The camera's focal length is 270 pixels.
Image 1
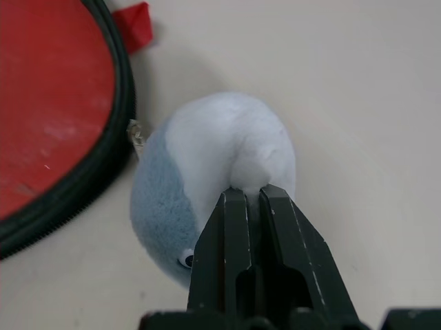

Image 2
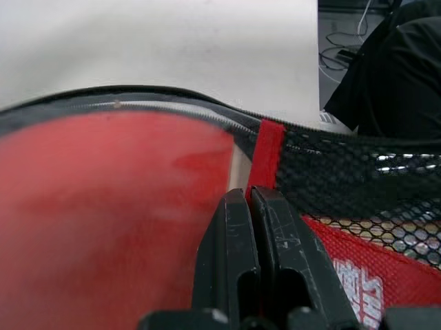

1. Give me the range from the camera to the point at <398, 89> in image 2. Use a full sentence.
The scene depth at the point at <398, 89> in image 2 is 0.528 meters.
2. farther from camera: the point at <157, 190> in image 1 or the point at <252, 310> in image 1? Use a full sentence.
Comparing how far the point at <157, 190> in image 1 and the point at <252, 310> in image 1 are from the camera, the farther is the point at <157, 190> in image 1.
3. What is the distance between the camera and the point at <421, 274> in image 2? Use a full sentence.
Seen from the camera, the point at <421, 274> in image 2 lies at a depth of 0.099 meters.
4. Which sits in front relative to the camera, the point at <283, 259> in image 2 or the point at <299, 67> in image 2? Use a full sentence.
Out of the point at <283, 259> in image 2 and the point at <299, 67> in image 2, closest to the camera is the point at <283, 259> in image 2.
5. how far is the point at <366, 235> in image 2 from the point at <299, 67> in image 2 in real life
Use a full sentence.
In the real scene, the point at <299, 67> in image 2 and the point at <366, 235> in image 2 are separated by 0.144 meters, point to point.
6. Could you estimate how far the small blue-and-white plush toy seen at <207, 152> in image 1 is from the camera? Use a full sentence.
The camera is separated from the small blue-and-white plush toy seen at <207, 152> in image 1 by 0.097 meters.
